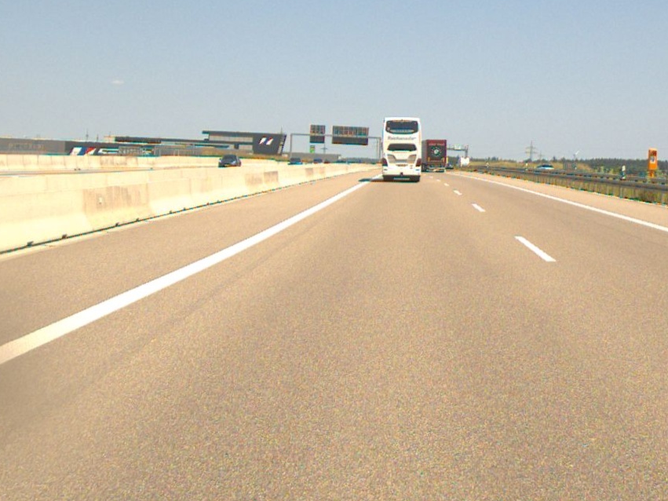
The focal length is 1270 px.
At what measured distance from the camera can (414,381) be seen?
885 centimetres

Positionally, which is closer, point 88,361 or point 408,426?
point 408,426

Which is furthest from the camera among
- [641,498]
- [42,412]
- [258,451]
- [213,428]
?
[42,412]

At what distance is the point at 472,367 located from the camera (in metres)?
9.47

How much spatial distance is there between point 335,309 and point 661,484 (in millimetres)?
7313

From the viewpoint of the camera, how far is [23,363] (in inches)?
382

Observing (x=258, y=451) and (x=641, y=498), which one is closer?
(x=641, y=498)

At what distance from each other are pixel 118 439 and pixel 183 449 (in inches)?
18.8

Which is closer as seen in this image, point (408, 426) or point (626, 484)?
point (626, 484)

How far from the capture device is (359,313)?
41.7 ft

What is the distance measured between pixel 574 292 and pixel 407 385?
6.41 metres

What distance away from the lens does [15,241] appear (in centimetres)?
2033

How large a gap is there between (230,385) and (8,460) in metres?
2.30

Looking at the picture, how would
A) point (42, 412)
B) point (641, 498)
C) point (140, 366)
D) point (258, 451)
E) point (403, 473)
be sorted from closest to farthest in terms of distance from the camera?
point (641, 498) → point (403, 473) → point (258, 451) → point (42, 412) → point (140, 366)

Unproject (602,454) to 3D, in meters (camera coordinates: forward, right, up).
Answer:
(6.69, 1.42, -1.03)

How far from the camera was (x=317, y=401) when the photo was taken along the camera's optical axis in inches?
322

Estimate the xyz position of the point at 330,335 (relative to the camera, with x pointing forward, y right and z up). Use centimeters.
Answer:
(1106, -2, -70)

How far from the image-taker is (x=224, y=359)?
9864 millimetres

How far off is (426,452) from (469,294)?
7.77 m

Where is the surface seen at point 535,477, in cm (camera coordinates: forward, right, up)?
(620, 98, -105)

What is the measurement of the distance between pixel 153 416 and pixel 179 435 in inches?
21.1

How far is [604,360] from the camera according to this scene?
9.76m

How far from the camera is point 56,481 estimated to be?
6295 millimetres
